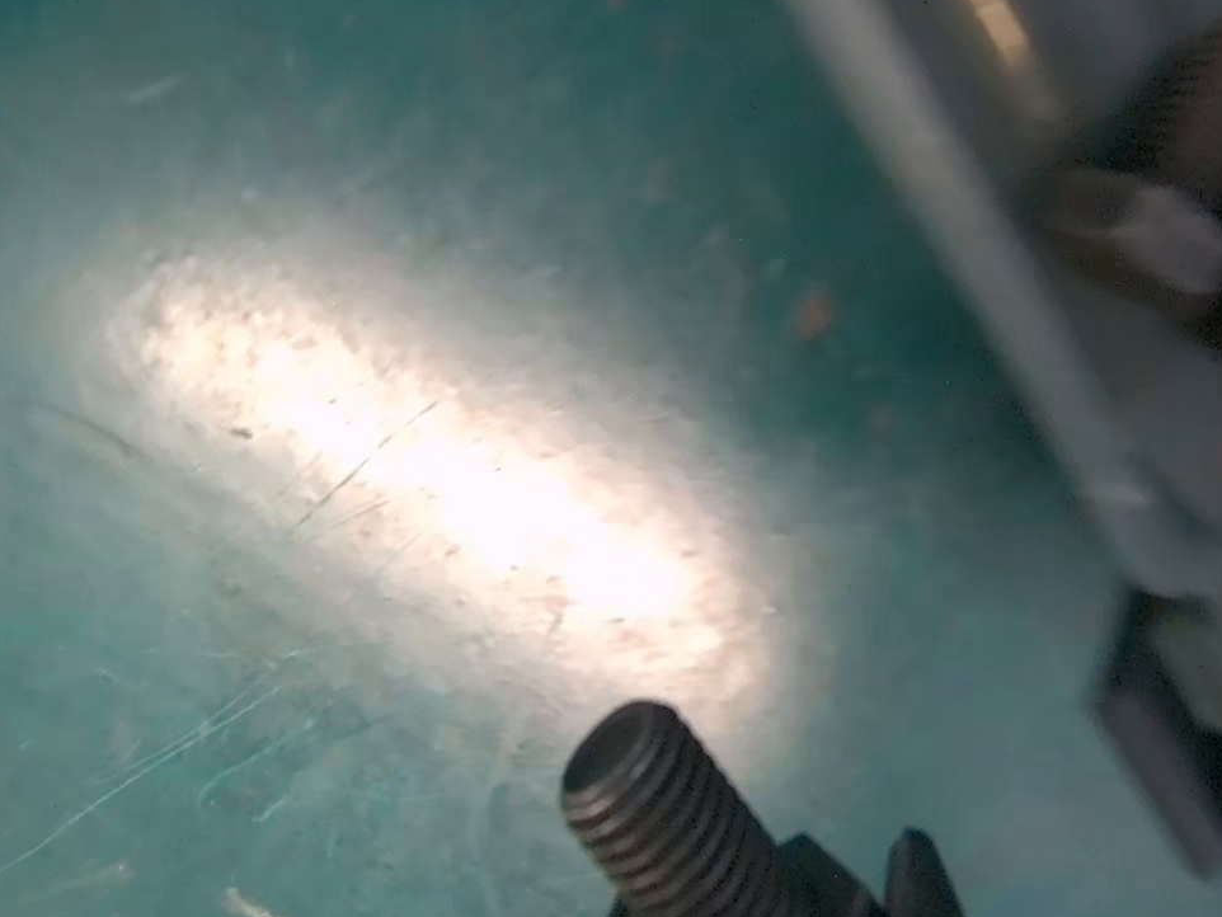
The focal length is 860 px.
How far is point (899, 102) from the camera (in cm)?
12.4
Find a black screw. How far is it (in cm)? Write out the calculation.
Pixel: (657, 813)
Edge pixels: (627, 909), (755, 816)
Apparent size = √((755 − 627)² + (909 − 816)²) = 158 px
True size ≈ 1.3 cm
Distance = focal length × true size / apparent size = 860 × 1.3 / 158 = 7.1 cm
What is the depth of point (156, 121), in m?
0.133
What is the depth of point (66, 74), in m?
0.132
